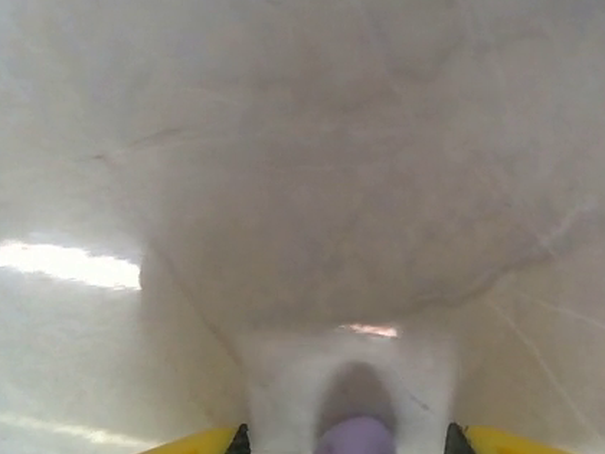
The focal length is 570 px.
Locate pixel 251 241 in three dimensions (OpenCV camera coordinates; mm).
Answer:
(-7, 2, 80)

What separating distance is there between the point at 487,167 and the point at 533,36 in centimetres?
1.7

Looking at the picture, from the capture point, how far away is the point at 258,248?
0.080 m

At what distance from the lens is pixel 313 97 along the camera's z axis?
2.79 inches

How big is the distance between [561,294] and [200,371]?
0.056 metres

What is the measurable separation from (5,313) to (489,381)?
0.075 meters

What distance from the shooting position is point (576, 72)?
0.067 m

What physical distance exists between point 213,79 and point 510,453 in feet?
0.208

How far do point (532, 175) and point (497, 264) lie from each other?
1.4 centimetres

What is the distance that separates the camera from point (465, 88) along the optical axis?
69 mm

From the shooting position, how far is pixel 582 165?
72mm

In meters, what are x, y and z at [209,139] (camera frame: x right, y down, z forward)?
(-0.012, -0.011, 0.074)

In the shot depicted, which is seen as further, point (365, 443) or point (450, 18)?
point (365, 443)

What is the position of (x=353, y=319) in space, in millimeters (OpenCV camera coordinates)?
(8, 14, 84)

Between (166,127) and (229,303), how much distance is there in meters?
0.027

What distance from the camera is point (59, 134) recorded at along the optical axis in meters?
0.075

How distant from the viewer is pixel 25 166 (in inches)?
3.05

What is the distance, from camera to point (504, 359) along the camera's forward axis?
85mm

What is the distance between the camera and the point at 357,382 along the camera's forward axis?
0.291 feet
